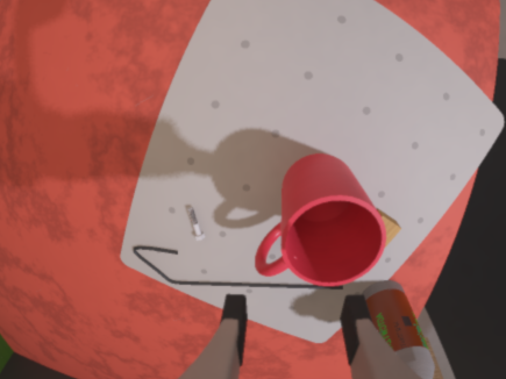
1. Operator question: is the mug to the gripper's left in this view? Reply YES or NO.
NO
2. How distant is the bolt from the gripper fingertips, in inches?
6.5 inches
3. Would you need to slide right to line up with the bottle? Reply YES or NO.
YES
